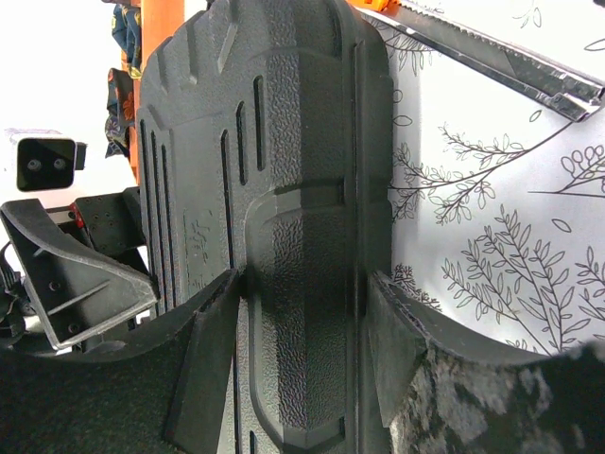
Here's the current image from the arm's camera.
- the spot at pixel (108,273) camera range: 8.6 in
- lens-to-spot at pixel (22,115) distance: 24.3 in
- the spot at pixel (403,118) depth from viewpoint: 6.2 in
- the spot at pixel (562,38) depth from viewpoint: 4.0 in
- the spot at pixel (499,136) to the spot at pixel (108,273) straight line: 8.4 in
